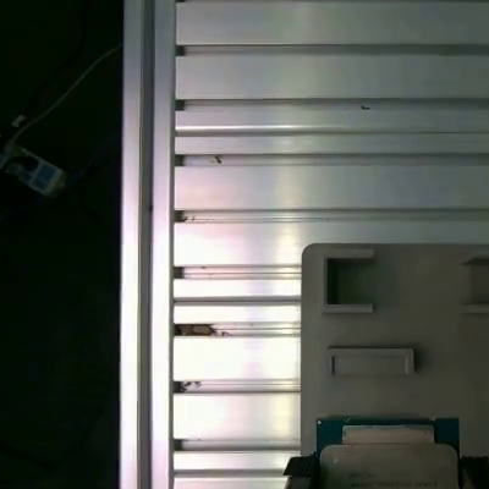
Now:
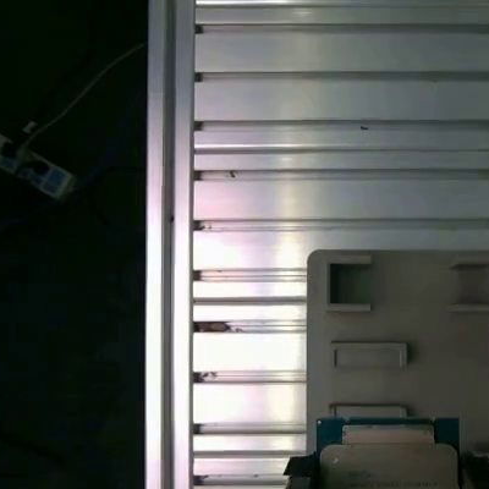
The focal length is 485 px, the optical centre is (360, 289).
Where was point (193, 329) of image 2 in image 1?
[174, 332]
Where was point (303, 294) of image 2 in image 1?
[297, 293]
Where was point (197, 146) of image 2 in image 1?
[179, 127]
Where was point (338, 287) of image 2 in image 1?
[336, 286]
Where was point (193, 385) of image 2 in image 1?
[174, 395]
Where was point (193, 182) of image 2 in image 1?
[174, 168]
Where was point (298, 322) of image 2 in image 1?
[292, 324]
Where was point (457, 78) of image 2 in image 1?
[470, 52]
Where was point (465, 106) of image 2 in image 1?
[478, 84]
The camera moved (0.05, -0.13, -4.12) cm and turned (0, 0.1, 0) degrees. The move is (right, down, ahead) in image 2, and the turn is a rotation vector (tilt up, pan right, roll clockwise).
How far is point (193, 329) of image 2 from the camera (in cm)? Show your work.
Same point in image 1: (174, 332)
Lens distortion: small
Corrected for the turn = (174, 332) rotated by (0, -0.1, 0) degrees = (173, 332)
Disparity in x = 173 - 193 = -20 px
Pixels from centre = 173 - 360 = -187 px
Depth = (focal length * move right - pixels from centre * move ahead) / disparity = (485 * 0.05 - (-187) * (-4.12)) / (-20) = (24.25 - 770.44) / (-20) = -746.19 / (-20) = 37.3 cm
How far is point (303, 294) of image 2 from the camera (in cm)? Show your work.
Same point in image 1: (297, 293)
Lens distortion: small
Corrected for the turn = (297, 293) rotated by (0, -0.1, 0) degrees = (296, 293)
Disparity in x = 296 - 303 = -7 px, too small to triangulate
Depth ≈ 37.9 cm
